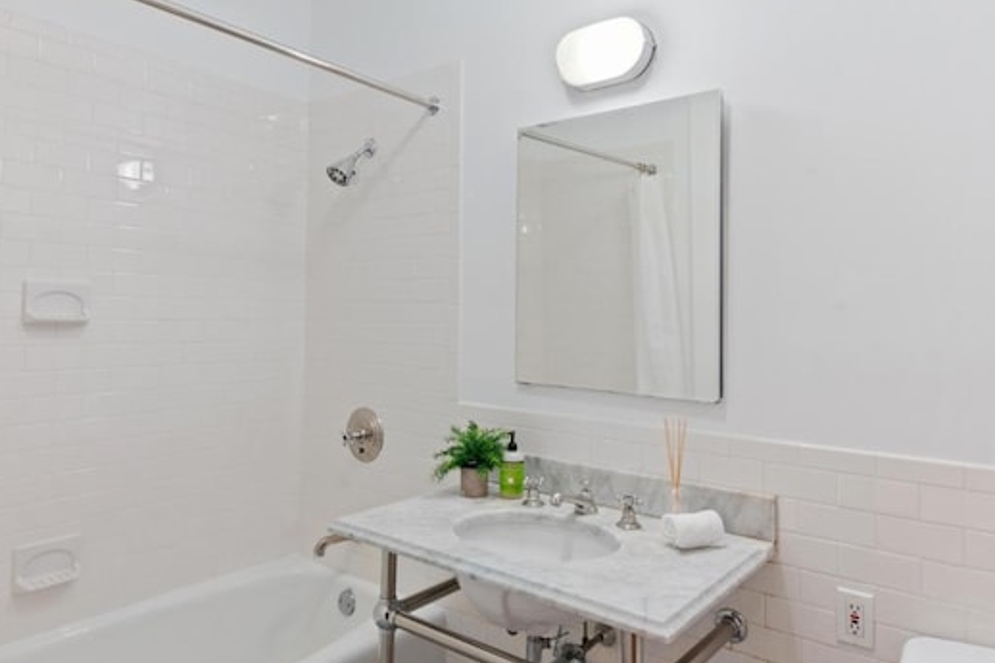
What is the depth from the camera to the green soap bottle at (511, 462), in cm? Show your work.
Edges: (512, 432), (511, 500)
True span across the view ≈ 17.4 cm
Span in pixels = sqrt((512 - 511)^2 + (500 - 432)^2) = 68 px
Focal length ≈ 730 px
Depth = focal length * true span / span in pixels = 730 * 17.4 / 68 = 186.8 cm
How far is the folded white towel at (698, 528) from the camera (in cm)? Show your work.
Edges: (662, 533), (725, 527)
True span across the view ≈ 12.8 cm
Span in pixels = sqrt((725 - 662)^2 + (533 - 527)^2) = 63 px
Depth = focal length * true span / span in pixels = 730 * 12.8 / 63 = 148.3 cm
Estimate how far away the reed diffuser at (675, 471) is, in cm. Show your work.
Edges: (675, 419), (675, 512)
True span across the view ≈ 21.6 cm
Span in pixels = 512 - 419 = 93 px
Depth = focal length * true span / span in pixels = 730 * 21.6 / 93 = 169.5 cm
